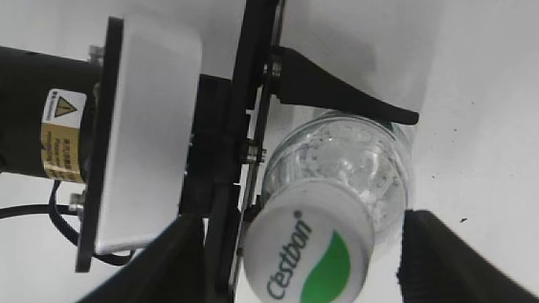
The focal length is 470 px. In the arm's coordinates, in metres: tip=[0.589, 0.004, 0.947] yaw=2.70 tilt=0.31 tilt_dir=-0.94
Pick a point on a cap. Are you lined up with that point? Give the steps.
Cap: at (308, 258)
Where the gripper would land: (304, 247)
Offset right in the picture ≈ 0.003 m
Offset up in the picture ≈ 0.003 m
Picture right, in the arm's axes = (cos(yaw), sin(yaw)) = (cos(2.70), sin(2.70)) = (-0.904, 0.427)
Picture up, in the arm's axes = (-sin(yaw), cos(yaw)) = (-0.427, -0.904)
Move = offset right × picture right + offset up × picture up = 0.003 × (-0.904, 0.427) + 0.003 × (-0.427, -0.904) = (-0.004, -0.001) m
New position = tip + move = (0.589, 0.004) + (-0.004, -0.001) = (0.585, 0.003) m
Length of the move = √((-0.004)² + (-0.001)²) = 0.004 m
Lined up (within 0.02 m)? 0.004 < 0.02, so yes
